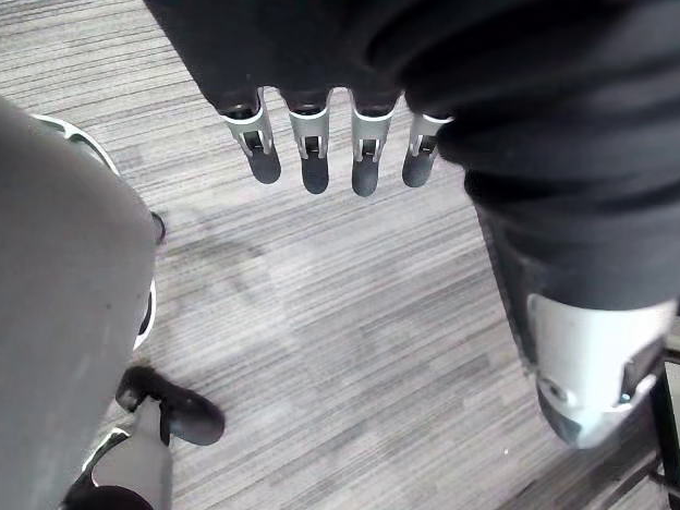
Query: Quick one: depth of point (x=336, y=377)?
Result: Its depth is about 0.637 m.
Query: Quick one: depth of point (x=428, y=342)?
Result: Its depth is about 0.688 m.
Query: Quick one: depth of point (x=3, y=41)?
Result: Its depth is about 0.510 m.
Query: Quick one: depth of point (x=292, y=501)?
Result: Its depth is about 0.613 m.
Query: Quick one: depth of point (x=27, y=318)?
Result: Its depth is about 0.099 m.
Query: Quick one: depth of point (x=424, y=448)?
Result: Its depth is about 0.685 m.
